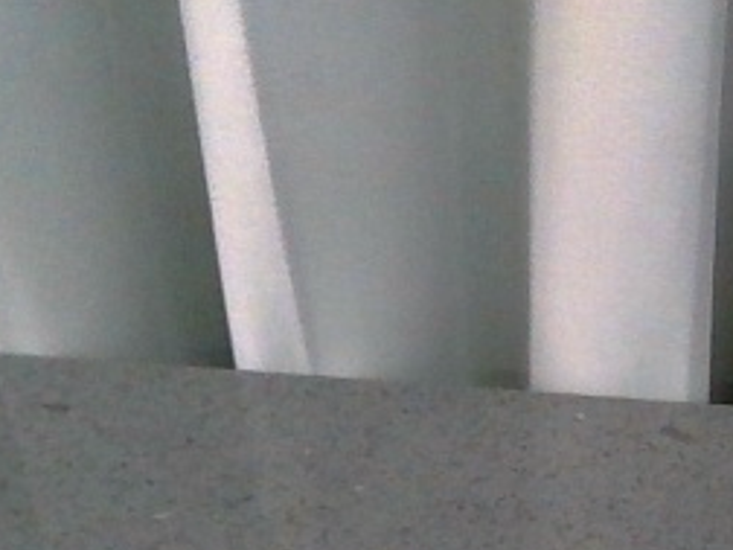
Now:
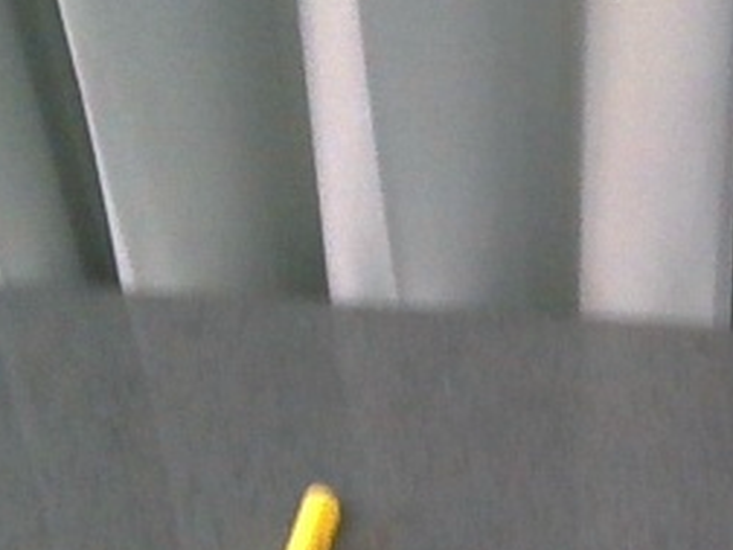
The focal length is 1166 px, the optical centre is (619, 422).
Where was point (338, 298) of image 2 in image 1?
[241, 371]
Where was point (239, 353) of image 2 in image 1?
[112, 440]
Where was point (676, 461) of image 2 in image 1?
out of view
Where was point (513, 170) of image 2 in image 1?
[447, 219]
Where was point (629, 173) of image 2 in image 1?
[585, 227]
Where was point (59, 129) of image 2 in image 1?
out of view
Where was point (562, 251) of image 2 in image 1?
[509, 313]
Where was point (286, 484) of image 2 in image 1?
out of view
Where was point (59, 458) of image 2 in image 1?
out of view
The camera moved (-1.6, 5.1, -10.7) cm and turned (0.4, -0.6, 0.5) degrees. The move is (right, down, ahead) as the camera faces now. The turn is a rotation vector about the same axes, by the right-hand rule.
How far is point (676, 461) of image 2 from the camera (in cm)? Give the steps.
In image 1: out of view, so can't triangulate
Depth ≈ 55.1 cm
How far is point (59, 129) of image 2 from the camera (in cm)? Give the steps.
In image 1: out of view, so can't triangulate
Depth ≈ 65.2 cm
